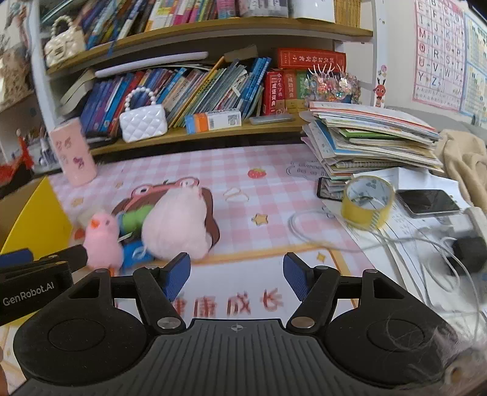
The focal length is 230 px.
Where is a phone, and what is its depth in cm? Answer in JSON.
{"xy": [418, 202], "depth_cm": 31.1}
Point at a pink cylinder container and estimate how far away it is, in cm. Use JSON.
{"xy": [70, 146], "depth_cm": 41.7}
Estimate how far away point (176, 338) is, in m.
0.050
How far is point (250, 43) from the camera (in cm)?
55.1
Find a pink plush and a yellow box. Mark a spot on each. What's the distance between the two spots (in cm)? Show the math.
Pink plush: at (173, 228), depth ≈ 24.6 cm
Yellow box: at (49, 228), depth ≈ 26.6 cm
Offset in the image plane ≈ 22.1 cm
Depth offset = 26.6 - 24.6 = 2.0 cm
Total distance = √(offset in the image plane² + depth offset²) = √(22.1² + 2.0²) = 22.2 cm
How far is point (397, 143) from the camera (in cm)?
33.9
